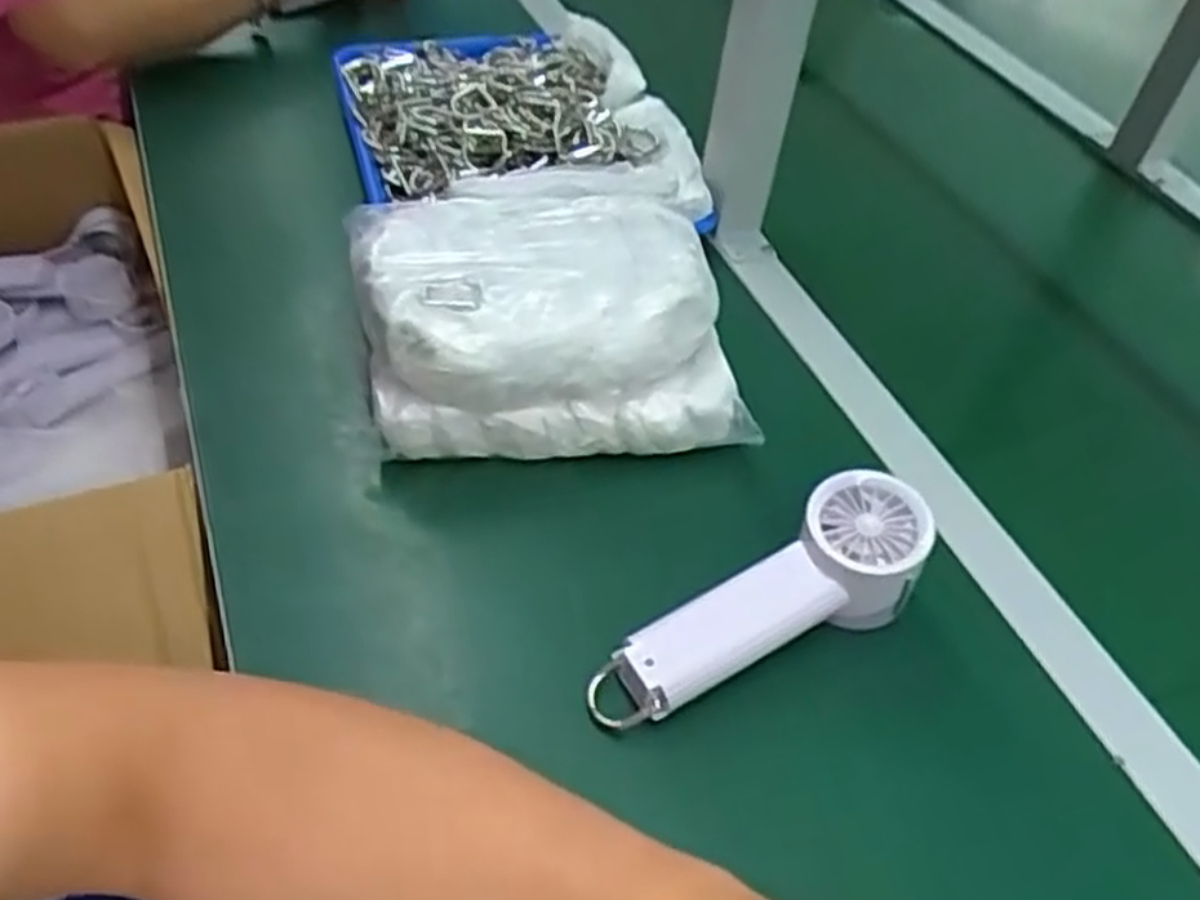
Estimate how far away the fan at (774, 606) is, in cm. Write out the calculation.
Endpoints: (615, 730), (916, 491)
Actual size ≈ 19.9 cm
Size in the image = √((916 - 615)² + (730 - 491)²) = 384 px
Focal length ≈ 960 px
Depth = focal length × actual size / size in the image = 960 × 19.9 / 384 = 49.8 cm
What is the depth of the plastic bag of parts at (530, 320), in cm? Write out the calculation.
Endpoints: (358, 307), (719, 307)
Actual size ≈ 22.8 cm
Size in the image = 719 - 358 = 361 px
Depth = focal length × actual size / size in the image = 960 × 22.8 / 361 = 60.6 cm
